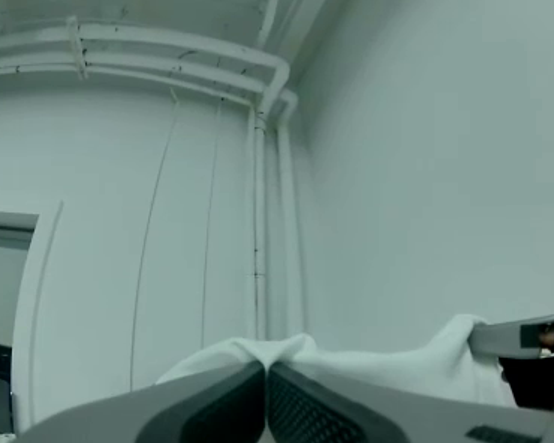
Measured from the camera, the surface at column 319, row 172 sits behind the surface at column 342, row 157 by 0.2 m.
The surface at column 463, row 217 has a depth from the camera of 0.6 m.
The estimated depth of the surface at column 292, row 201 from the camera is 1.3 m.
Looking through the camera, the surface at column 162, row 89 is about 1.4 m away.
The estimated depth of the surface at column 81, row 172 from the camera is 1.0 m.
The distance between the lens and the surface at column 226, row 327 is 0.9 m.
